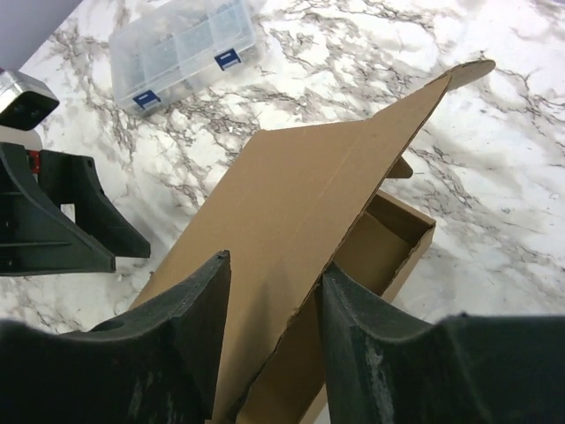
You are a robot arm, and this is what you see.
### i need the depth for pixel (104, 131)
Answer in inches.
around 19.6 in

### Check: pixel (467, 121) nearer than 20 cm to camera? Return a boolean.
false

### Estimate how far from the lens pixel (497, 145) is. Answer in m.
around 0.326 m

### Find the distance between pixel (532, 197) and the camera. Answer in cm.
around 30.3 cm

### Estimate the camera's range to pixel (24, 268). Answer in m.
around 0.265 m

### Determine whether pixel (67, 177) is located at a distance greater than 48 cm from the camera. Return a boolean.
false

